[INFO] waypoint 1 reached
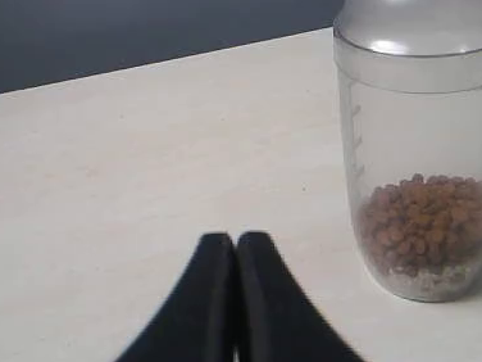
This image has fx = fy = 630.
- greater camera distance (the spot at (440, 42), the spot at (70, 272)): The spot at (70, 272)
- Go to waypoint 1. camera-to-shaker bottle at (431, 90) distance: 277 mm
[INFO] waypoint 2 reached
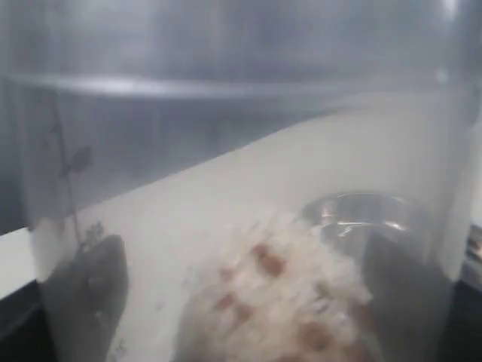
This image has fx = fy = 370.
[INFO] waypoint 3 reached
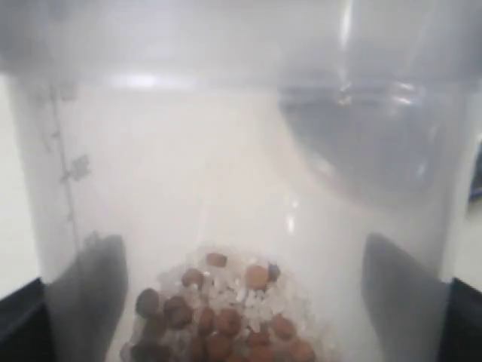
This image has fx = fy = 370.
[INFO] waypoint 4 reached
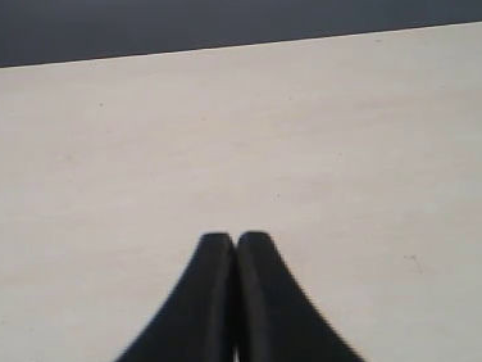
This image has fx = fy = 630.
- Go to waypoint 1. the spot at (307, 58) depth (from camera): 644 mm
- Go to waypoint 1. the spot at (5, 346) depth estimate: 373 mm
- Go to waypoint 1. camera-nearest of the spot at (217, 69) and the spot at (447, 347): The spot at (447, 347)
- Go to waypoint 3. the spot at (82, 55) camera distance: 319 mm
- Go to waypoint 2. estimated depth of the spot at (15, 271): 451 mm
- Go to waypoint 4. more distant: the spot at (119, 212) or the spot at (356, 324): The spot at (119, 212)
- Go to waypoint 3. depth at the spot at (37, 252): 296 mm
